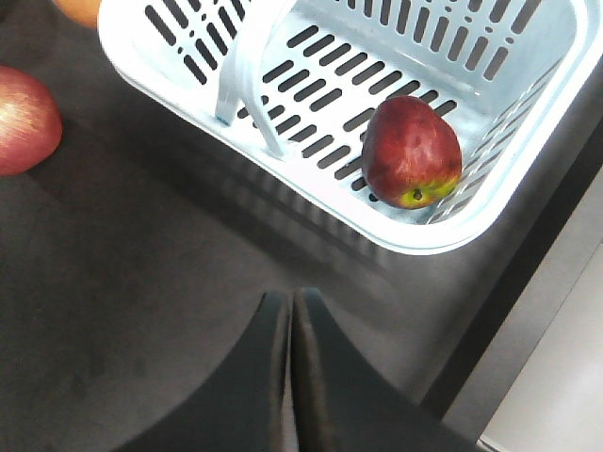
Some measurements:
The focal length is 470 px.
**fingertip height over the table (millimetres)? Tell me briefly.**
The fingertips are 268 mm off the table.

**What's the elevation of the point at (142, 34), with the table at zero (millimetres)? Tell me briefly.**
Relative to the table, the height of the point at (142, 34) is 121 mm.

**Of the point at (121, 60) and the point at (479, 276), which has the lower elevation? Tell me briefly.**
Of the point at (121, 60) and the point at (479, 276), the point at (479, 276) is lower.

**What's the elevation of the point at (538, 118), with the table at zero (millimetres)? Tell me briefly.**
The point at (538, 118) is 136 mm above the table.

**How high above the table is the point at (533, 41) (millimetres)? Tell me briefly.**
Measured up from the table, the point at (533, 41) is at 92 mm.

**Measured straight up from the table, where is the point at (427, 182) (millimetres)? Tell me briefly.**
Measured up from the table, the point at (427, 182) is at 65 mm.

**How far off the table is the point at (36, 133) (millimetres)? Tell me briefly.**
The point at (36, 133) is 49 mm above the table.

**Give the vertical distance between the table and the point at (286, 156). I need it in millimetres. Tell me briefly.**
Relative to the table, the height of the point at (286, 156) is 148 mm.

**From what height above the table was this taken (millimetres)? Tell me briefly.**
The camera is 390 mm above the table.

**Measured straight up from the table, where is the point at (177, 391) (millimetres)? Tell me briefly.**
The point at (177, 391) is 0 mm above the table.

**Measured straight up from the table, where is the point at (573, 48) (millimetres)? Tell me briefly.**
Relative to the table, the height of the point at (573, 48) is 137 mm.

